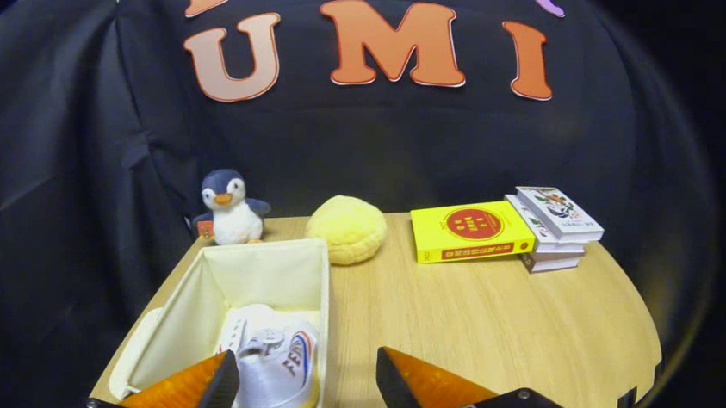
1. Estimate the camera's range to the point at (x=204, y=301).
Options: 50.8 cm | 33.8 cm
33.8 cm
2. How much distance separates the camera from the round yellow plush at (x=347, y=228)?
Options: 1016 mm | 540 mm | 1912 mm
540 mm
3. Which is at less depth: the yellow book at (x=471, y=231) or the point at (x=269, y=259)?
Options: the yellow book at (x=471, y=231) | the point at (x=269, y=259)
the point at (x=269, y=259)
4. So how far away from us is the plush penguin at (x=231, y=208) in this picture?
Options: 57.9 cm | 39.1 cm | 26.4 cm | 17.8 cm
57.9 cm
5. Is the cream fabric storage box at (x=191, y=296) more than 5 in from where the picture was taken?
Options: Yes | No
Yes
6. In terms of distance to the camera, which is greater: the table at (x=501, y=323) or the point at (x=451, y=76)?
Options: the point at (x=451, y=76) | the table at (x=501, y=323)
the point at (x=451, y=76)
